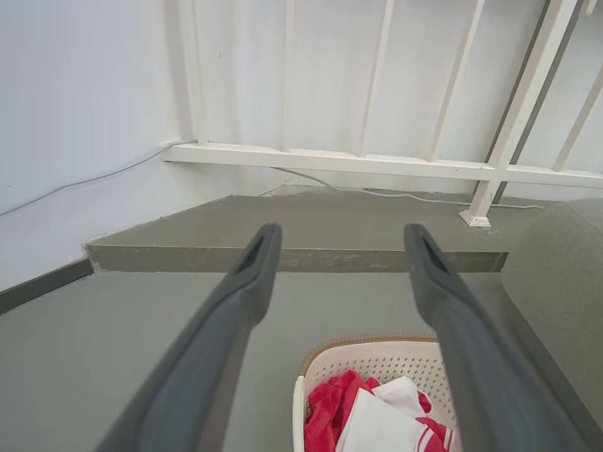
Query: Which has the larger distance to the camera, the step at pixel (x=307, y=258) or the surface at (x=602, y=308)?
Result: Out of the step at pixel (x=307, y=258) and the surface at (x=602, y=308), the one further from the camera is the step at pixel (x=307, y=258).
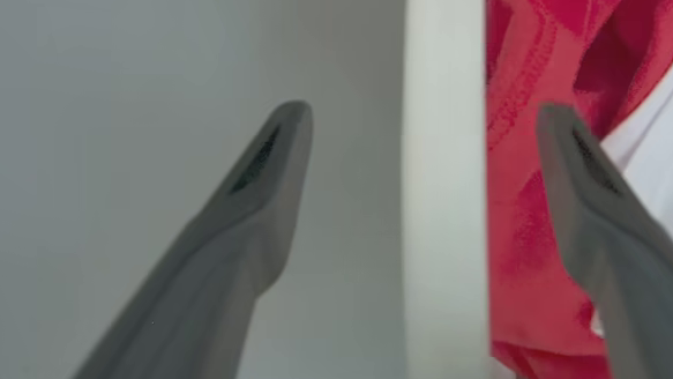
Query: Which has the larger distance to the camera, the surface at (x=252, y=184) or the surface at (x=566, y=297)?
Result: Out of the surface at (x=252, y=184) and the surface at (x=566, y=297), the one further from the camera is the surface at (x=566, y=297).
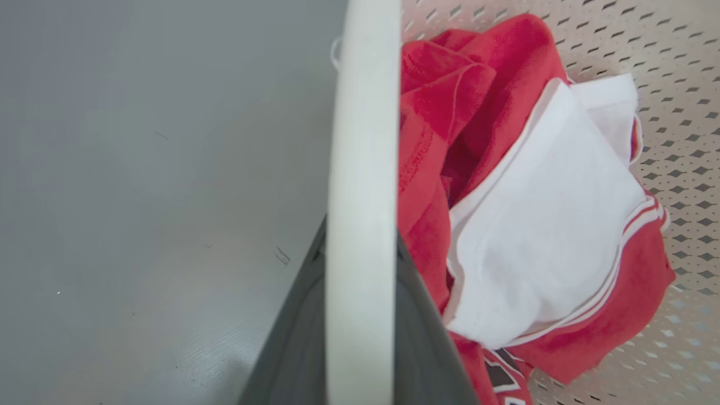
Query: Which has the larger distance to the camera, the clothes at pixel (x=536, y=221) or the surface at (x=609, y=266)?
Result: Out of the clothes at pixel (x=536, y=221) and the surface at (x=609, y=266), the one further from the camera is the surface at (x=609, y=266).
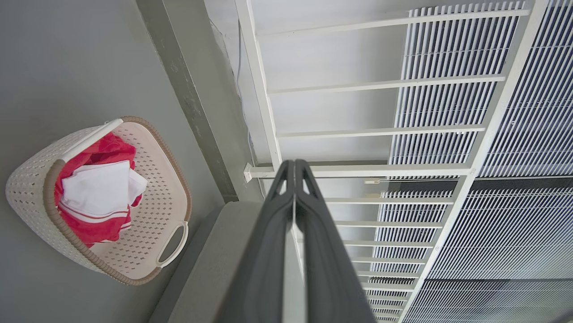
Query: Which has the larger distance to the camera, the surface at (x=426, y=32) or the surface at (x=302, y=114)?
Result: Out of the surface at (x=426, y=32) and the surface at (x=302, y=114), the one further from the camera is the surface at (x=302, y=114).
